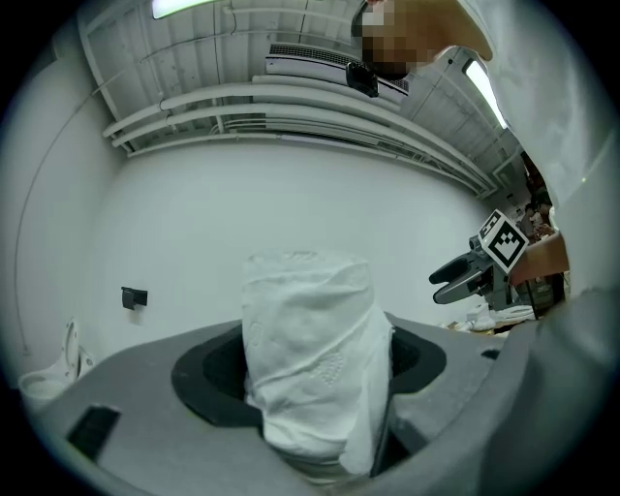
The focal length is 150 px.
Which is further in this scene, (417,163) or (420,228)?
(417,163)

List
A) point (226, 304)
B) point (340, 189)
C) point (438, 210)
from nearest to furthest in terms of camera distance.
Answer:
point (226, 304), point (340, 189), point (438, 210)

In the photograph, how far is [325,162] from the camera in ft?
4.109

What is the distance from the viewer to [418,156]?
4.944 feet

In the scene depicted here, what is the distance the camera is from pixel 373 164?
1385 mm

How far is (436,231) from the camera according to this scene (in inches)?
48.83

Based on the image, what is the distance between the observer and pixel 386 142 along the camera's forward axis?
4.673ft

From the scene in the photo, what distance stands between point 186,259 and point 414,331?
3.669ft

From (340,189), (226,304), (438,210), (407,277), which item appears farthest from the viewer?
(438,210)

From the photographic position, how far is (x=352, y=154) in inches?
54.11

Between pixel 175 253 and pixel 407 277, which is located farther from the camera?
pixel 407 277

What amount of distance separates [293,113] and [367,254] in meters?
1.336

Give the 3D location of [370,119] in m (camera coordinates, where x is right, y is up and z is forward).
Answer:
(0.581, 1.249, 1.116)

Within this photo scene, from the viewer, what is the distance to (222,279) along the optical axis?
78.1 cm

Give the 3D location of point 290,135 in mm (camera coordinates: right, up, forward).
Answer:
(-204, 1054, 1186)

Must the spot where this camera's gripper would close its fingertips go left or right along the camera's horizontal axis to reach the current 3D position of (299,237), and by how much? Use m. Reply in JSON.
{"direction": "left", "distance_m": 0.086}

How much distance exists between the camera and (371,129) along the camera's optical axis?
3.763 ft

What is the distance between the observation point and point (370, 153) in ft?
4.767

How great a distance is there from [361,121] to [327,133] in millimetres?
364

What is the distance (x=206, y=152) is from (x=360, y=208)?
153.0 cm

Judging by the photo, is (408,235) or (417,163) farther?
(417,163)

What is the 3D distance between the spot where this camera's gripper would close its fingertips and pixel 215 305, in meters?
0.886

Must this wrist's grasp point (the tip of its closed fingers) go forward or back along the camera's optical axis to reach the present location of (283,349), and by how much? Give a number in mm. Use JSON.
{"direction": "back", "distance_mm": 35}

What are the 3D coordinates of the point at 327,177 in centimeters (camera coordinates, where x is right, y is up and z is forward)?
(14.0, 58.6, 118.4)

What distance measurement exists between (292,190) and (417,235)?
3.807ft

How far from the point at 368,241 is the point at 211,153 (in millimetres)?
1611

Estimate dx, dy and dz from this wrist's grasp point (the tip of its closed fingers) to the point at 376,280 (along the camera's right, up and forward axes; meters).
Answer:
(0.439, -0.187, 0.837)
